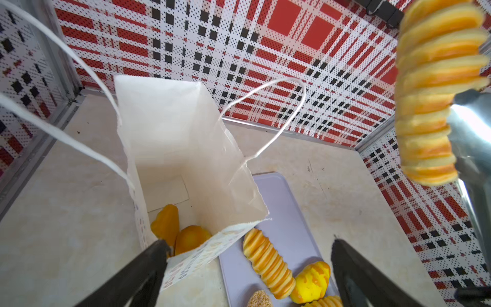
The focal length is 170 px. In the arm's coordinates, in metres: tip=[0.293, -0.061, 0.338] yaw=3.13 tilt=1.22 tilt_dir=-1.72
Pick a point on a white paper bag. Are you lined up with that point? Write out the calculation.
White paper bag: at (170, 133)
Where the gripper would land if it went straight down: (183, 299)
Gap right in the image ≈ -0.091 m
Gap up in the image ≈ 0.210 m
Image right, in the arm's axes = (cos(yaw), sin(yaw)) = (cos(3.13), sin(3.13)) = (-1.000, 0.012)
Image up, in the arm's axes = (-sin(yaw), cos(yaw)) = (-0.012, -1.000)
Move = gap right × image right + gap up × image up = -0.091 × (-1.000, 0.012) + 0.210 × (-0.012, -1.000) = (0.088, -0.211) m
Target = tip + move = (0.293, -0.061) + (0.088, -0.211) = (0.381, -0.272) m
Length of the move = √(0.088² + (-0.211)²) = 0.229 m
Lined up (within 0.02 m)? 0.229 ≥ 0.02, so no
